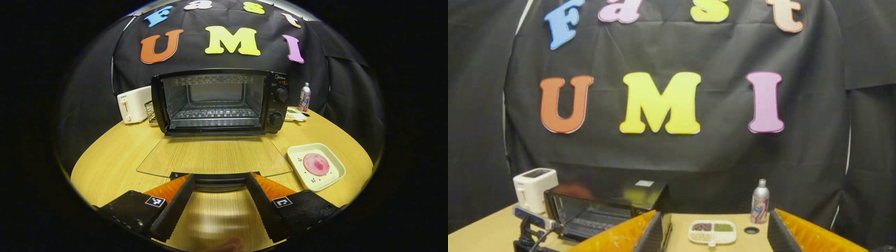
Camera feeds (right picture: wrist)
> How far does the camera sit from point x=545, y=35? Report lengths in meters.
1.009 m
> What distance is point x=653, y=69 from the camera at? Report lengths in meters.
0.935 m
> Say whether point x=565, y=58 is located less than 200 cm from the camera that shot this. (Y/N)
Y
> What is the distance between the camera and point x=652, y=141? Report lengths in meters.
0.929 m
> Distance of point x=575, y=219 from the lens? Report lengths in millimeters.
638 mm
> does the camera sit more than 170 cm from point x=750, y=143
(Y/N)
N
